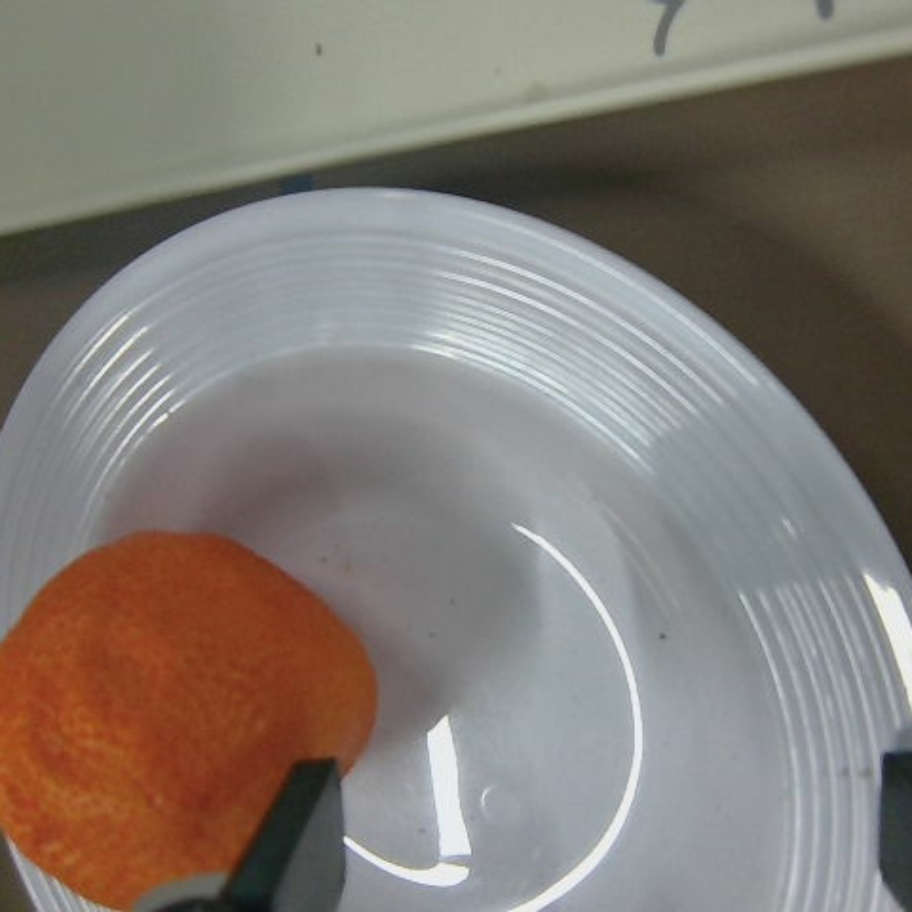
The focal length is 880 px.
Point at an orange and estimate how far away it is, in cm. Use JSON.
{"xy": [158, 692], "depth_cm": 16.2}
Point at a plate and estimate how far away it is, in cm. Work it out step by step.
Pixel: (631, 599)
Opposite edges: (55, 339), (874, 809)
Size in pixels = √((874 − 55)² + (809 − 339)²) = 944 px
True size ≈ 19.4 cm
Depth = focal length × true size ÷ size in pixels = 880 × 19.4 ÷ 944 = 18.1 cm
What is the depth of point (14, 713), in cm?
16.2
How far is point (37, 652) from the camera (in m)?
0.167
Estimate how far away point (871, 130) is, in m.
0.149
